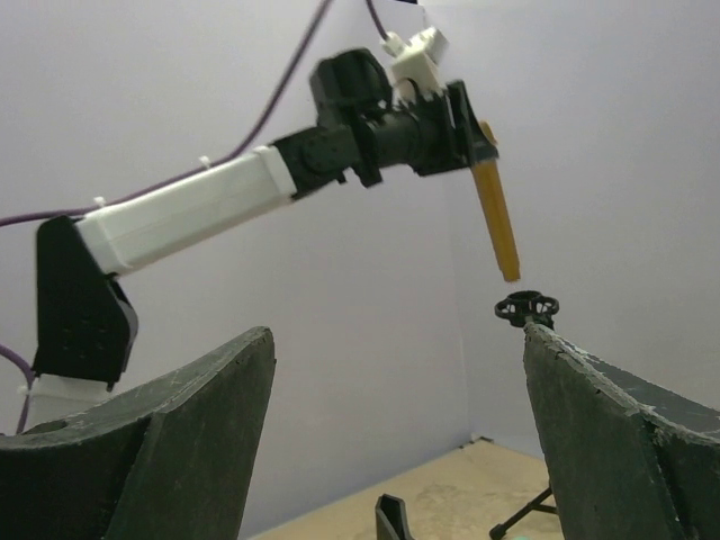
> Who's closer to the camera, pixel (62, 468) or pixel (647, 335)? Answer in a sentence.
Pixel (62, 468) sits closer.
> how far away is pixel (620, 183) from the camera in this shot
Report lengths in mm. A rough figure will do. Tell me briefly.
Around 685 millimetres.
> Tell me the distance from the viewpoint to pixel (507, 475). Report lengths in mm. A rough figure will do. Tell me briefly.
801 millimetres or so.
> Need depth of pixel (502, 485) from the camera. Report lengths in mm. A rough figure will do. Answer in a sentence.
It's roughly 770 millimetres from the lens.
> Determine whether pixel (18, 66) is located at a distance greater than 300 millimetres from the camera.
yep
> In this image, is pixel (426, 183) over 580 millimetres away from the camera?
yep
